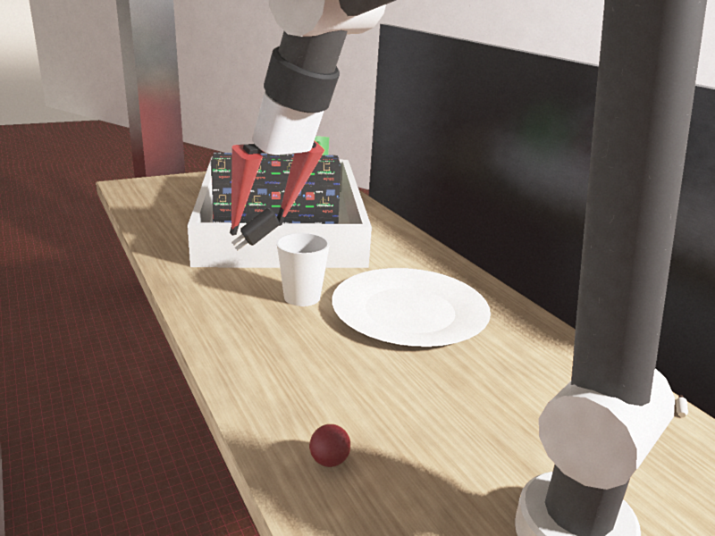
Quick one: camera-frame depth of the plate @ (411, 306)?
0.944 metres.
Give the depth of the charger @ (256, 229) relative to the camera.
0.749 metres.
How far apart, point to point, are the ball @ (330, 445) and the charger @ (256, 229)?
0.277 metres.
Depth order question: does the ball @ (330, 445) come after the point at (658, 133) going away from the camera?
Yep.
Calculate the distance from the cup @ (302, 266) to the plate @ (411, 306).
0.180 metres.
